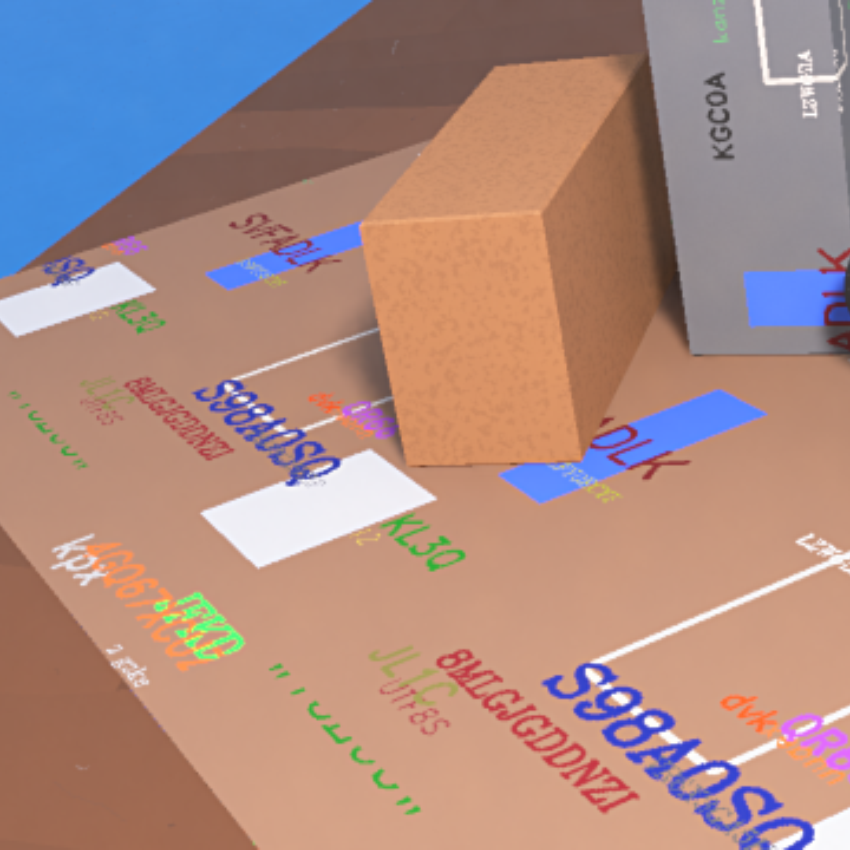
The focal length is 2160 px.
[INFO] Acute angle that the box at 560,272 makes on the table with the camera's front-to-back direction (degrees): 22
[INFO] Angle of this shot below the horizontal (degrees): 24
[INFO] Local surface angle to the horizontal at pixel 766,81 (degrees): 90
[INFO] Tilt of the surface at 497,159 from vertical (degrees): 90
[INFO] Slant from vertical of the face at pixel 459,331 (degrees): 0
